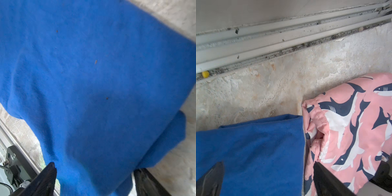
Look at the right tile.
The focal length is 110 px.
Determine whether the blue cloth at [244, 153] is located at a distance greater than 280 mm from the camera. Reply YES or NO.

NO.

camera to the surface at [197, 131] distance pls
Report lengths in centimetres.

11 cm.

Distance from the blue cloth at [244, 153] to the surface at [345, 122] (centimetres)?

17 cm.

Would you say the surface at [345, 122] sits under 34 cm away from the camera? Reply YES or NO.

YES.

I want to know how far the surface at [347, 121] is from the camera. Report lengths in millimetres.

216 mm.

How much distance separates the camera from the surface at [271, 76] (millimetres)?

163 mm.

